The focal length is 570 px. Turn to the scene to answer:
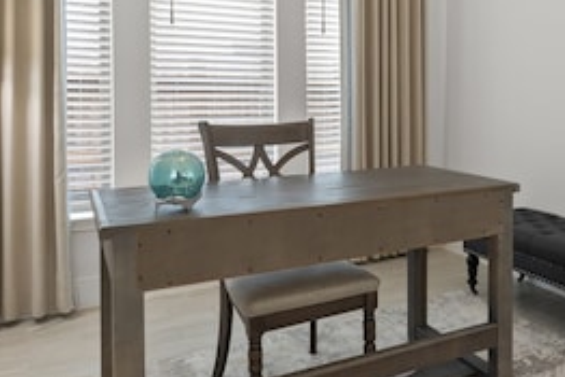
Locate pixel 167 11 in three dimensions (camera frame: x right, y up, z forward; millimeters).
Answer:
(-663, 1065, 3398)

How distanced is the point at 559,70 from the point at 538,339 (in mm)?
1523

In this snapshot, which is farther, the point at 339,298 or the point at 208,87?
the point at 208,87

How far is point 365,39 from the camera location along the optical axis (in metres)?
3.76

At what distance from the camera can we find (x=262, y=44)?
3657 mm

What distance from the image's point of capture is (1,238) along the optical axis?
126 inches

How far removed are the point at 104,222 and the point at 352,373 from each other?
943 mm

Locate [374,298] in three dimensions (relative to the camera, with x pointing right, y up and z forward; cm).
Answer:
(37, -40, 223)

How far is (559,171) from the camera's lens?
3.19 meters

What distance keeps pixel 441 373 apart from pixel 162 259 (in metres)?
1.17

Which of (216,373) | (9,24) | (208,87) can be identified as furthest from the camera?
(208,87)

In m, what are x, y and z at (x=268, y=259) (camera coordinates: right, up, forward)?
(-0.02, -0.19, 1.76)

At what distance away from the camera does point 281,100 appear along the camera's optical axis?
12.2 feet

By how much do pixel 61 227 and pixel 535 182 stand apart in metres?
2.70

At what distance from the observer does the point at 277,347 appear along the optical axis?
2.79 metres

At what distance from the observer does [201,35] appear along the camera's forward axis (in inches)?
138

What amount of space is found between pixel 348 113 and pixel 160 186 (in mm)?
2321

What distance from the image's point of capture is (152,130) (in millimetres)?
3487

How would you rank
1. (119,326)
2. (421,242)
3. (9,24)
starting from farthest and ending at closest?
(9,24)
(421,242)
(119,326)

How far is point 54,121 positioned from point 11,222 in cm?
53

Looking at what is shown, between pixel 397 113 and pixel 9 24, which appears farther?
pixel 397 113

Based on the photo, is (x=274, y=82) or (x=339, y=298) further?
(x=274, y=82)

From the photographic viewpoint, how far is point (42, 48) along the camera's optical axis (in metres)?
3.06
